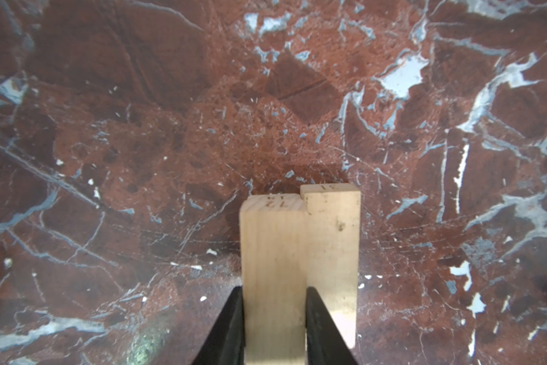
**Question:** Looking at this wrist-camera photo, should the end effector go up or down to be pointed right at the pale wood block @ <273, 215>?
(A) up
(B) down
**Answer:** (A)

